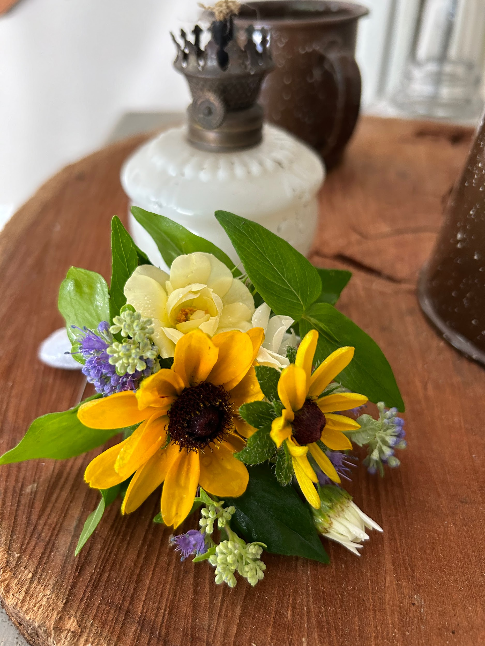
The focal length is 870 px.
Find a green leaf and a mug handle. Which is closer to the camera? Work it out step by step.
Green leaf: at (272, 266), depth ~ 30.0 cm
Mug handle: at (344, 96), depth ~ 47.8 cm
Depths: 30.0 < 47.8
Closer to the camera: green leaf
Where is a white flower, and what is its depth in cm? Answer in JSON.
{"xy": [190, 298], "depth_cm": 28.9}
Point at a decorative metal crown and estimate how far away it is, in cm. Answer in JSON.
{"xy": [223, 70], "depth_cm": 34.5}
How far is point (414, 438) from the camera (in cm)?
33.6
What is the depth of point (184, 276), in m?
0.293
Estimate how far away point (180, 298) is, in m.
0.284
